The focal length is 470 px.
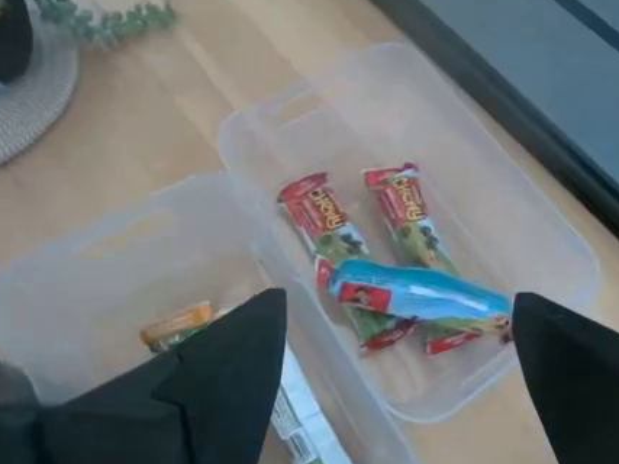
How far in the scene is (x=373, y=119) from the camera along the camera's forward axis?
0.368 m

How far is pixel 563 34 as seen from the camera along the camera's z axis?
144.0cm

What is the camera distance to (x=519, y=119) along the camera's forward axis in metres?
0.346

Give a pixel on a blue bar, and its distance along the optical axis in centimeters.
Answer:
(419, 292), 27.1 centimeters

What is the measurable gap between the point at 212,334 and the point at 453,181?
0.968 feet

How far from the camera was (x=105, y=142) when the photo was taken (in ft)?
1.182

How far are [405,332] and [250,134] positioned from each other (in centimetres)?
18.8

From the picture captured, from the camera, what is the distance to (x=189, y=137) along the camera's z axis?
362 mm

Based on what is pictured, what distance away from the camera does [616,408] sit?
6.6 cm

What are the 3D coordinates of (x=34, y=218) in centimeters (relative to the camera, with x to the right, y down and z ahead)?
(-18.5, -0.9, 33.6)

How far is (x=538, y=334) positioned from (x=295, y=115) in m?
0.306

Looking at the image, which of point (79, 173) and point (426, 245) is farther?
point (79, 173)

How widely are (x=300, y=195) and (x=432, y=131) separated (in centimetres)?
12.3

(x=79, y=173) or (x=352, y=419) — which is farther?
(x=79, y=173)

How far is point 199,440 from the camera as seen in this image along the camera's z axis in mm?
64

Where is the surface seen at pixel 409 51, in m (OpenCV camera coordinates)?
(0.086, -0.154, 0.396)

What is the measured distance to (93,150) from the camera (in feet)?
1.172

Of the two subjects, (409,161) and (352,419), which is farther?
(409,161)
